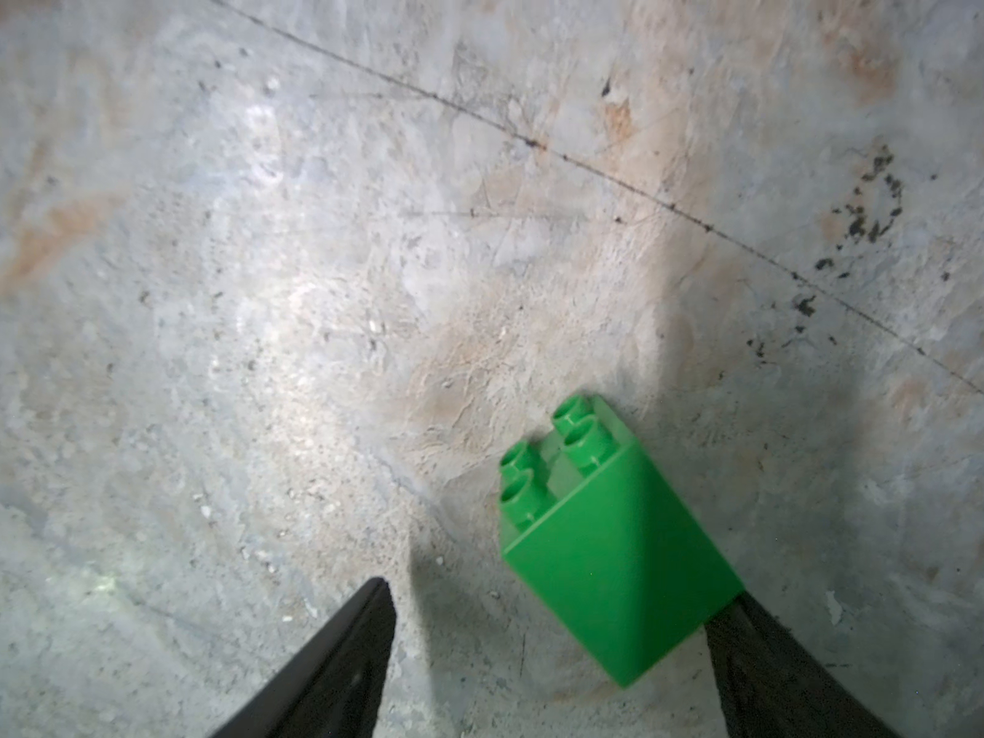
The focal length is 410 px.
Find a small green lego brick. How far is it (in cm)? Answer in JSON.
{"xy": [605, 544], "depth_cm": 7.9}
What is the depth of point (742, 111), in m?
0.10
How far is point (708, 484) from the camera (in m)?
0.11
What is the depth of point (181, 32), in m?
0.08
